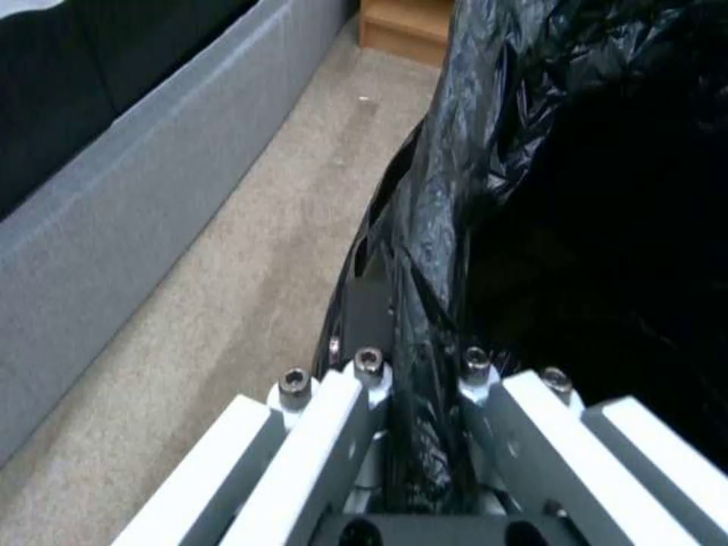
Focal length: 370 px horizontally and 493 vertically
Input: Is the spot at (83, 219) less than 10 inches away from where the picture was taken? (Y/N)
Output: N
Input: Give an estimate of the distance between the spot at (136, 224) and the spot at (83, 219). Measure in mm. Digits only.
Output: 74
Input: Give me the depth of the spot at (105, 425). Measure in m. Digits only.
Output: 0.455
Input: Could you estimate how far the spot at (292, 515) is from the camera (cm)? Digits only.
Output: 6.2
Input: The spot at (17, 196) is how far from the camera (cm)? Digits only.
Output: 37.2
